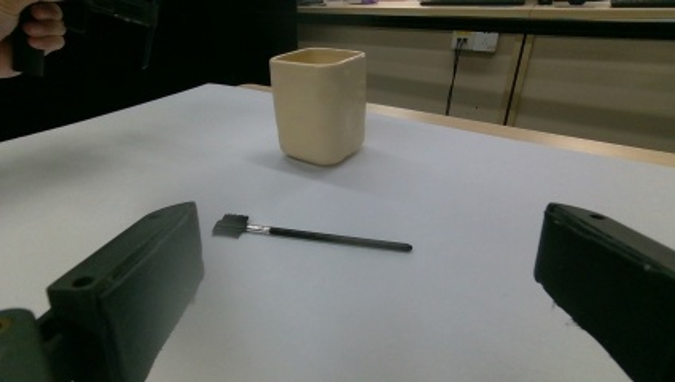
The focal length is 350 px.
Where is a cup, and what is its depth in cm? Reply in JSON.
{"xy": [319, 104], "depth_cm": 34.0}
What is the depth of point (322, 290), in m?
0.23
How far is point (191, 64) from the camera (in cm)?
121.9
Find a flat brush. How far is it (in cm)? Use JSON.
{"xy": [309, 234], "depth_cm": 28.1}
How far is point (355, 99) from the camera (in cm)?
36.7
